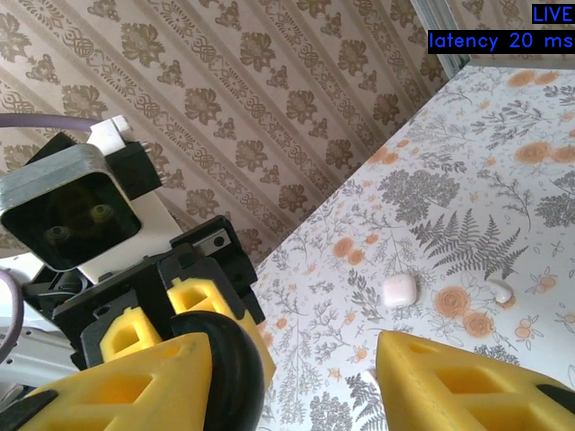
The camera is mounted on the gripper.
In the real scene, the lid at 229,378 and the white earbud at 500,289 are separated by 14.9 in, point to point.
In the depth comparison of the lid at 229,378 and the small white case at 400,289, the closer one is the lid.
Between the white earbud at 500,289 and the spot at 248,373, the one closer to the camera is the spot at 248,373.
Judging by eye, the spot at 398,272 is 19.5 in from the camera.
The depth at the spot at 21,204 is 4.9 in.
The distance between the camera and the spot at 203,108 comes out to 25.7 in.
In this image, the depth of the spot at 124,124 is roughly 6.7 in.
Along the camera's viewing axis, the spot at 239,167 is 28.3 in out.
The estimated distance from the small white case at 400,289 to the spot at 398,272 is 1.9 in.
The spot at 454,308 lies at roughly 16.1 in from the camera.
